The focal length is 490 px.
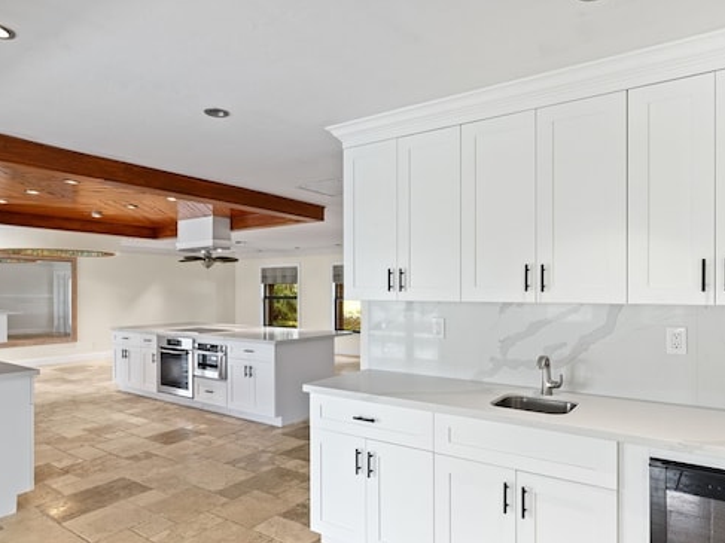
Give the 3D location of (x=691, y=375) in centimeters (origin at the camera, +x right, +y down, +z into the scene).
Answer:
(156, 49, 228)

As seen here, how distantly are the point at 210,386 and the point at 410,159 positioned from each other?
428 cm

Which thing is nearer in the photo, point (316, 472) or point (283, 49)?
point (283, 49)

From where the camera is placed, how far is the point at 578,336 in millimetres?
2581

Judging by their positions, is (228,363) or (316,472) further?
(228,363)

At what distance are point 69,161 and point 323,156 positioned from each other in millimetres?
1795

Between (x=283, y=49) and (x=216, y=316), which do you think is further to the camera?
(x=216, y=316)

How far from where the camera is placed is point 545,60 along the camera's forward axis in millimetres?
2213

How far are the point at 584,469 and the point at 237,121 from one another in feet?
8.48

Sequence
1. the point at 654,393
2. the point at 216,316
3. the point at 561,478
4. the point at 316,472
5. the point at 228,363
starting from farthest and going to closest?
the point at 216,316, the point at 228,363, the point at 316,472, the point at 654,393, the point at 561,478

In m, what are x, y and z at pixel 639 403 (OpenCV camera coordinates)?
(1.33, 0.64, 2.31)

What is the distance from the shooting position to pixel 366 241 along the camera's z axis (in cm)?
308

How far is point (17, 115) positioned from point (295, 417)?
3.85 m

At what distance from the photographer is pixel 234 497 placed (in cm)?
351

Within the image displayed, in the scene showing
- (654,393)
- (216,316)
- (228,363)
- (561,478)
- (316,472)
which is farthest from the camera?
(216,316)

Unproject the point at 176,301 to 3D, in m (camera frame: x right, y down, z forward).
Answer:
(-4.45, 0.73, 12.00)

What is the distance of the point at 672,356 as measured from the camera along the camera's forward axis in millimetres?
2331

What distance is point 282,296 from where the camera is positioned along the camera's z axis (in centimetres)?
1249

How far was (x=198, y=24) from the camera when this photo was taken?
1929 mm

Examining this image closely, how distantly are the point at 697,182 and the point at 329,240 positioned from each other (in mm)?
6955

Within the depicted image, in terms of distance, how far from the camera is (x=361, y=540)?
8.52 feet

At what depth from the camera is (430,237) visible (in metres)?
2.82

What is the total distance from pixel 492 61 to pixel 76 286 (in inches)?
399
